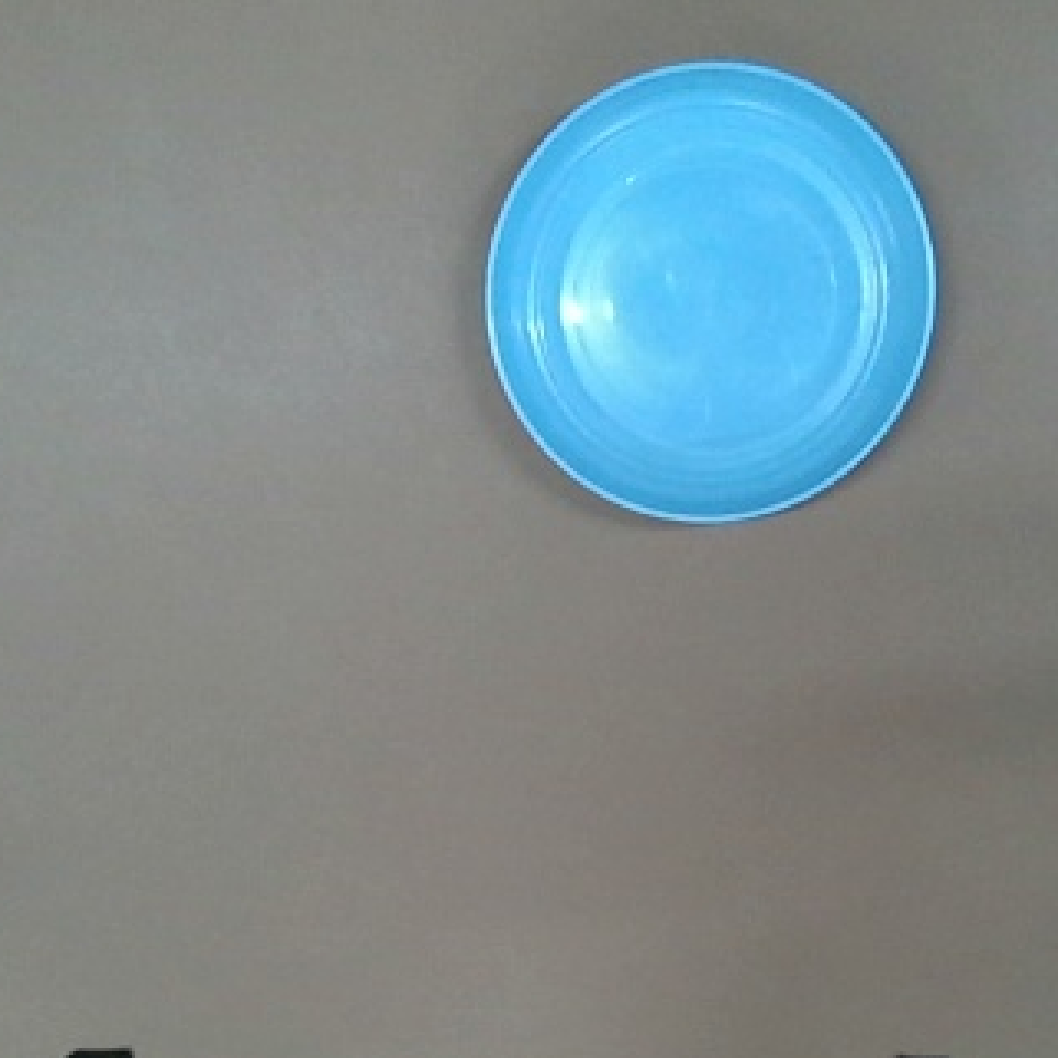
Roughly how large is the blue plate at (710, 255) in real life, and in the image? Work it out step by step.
Real span ≈ 19.9 cm
Edges: (710, 64), (710, 522)
Apparent span = 522 − 64 = 458 px
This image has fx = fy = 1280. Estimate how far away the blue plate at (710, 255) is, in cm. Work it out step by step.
Depth = focal length × real span ÷ apparent span = 1280 × 19.9 ÷ 458 = 55.6 cm
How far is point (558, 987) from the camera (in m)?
0.661
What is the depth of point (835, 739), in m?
0.629
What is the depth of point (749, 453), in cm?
59.2
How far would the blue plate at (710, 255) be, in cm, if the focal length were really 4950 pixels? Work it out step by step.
Depth = focal length × real span ÷ apparent span = 4950 × 19.9 ÷ 458 = 215.1 cm
